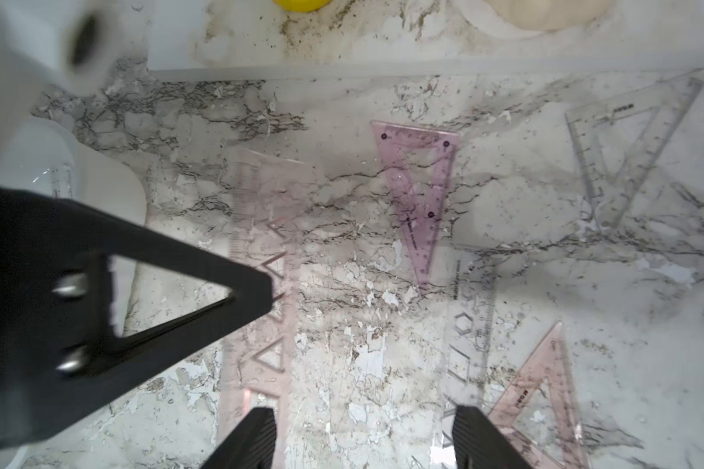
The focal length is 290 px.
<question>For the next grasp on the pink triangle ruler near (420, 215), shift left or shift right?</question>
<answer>Right</answer>
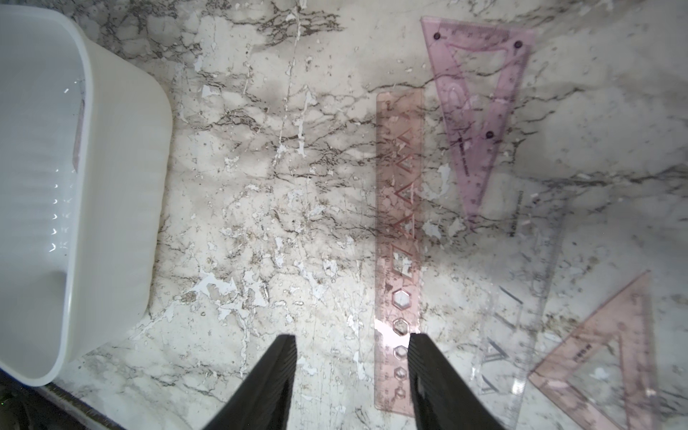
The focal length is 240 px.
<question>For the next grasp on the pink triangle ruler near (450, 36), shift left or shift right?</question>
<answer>Right</answer>
